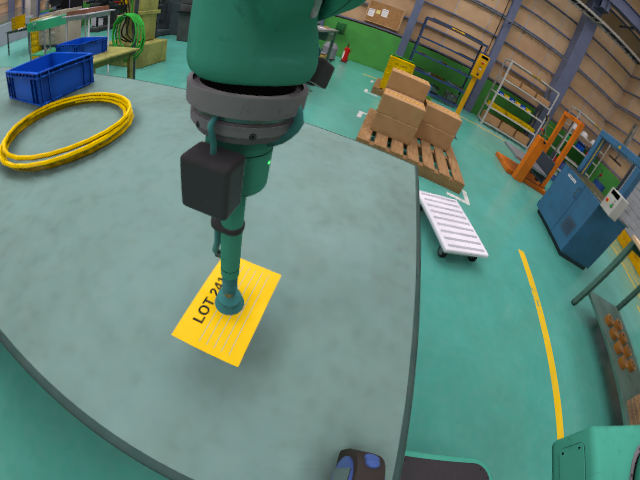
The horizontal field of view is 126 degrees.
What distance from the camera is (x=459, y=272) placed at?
67.68 inches

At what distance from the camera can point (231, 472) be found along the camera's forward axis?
225mm

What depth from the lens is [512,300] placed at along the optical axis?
1.675 metres

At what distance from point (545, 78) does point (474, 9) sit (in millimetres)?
2632

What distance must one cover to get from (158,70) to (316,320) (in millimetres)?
4206

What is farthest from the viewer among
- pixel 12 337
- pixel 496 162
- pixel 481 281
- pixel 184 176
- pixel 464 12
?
pixel 464 12

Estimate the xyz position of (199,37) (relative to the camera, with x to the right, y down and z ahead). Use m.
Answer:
(-0.054, -0.091, 0.101)

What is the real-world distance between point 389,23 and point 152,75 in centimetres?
578.2

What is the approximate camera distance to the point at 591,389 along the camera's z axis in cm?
124.9

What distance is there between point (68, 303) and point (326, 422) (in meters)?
0.372

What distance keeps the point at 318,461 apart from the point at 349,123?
3.125m

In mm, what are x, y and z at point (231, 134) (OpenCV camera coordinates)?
(-45, -53, 136)

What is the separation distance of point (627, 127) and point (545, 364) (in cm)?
839.2

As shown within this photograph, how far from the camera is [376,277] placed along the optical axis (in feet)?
1.558

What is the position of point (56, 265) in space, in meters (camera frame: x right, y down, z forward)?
(-0.399, 0.039, 0.311)

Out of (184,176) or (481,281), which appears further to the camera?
(481,281)

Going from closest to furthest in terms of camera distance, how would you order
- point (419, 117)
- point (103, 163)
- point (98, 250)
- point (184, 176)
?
point (184, 176) < point (98, 250) < point (103, 163) < point (419, 117)

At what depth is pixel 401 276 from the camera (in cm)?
49.2

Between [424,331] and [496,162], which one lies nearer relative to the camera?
[424,331]

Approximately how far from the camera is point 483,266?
6.040 ft

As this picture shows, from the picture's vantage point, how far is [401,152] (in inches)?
97.88

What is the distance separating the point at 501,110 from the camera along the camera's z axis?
5549 millimetres

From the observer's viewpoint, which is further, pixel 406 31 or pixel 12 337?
pixel 406 31
